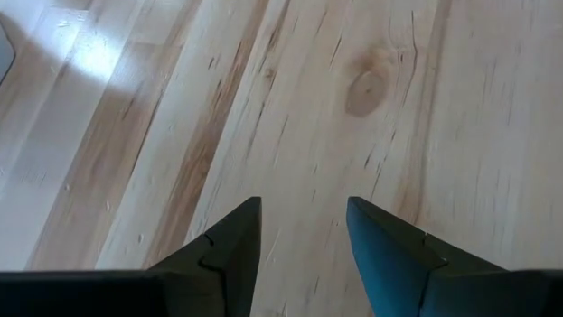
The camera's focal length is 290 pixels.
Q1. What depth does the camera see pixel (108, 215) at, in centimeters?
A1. About 15.4 centimeters.

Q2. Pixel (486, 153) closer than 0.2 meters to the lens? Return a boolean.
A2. True

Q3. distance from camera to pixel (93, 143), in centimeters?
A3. About 17.0 centimeters.

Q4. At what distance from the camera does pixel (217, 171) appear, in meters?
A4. About 0.146 meters.

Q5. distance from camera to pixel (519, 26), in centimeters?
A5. About 13.0 centimeters.

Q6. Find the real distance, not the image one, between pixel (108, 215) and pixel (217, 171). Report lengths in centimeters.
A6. About 6.5 centimeters.

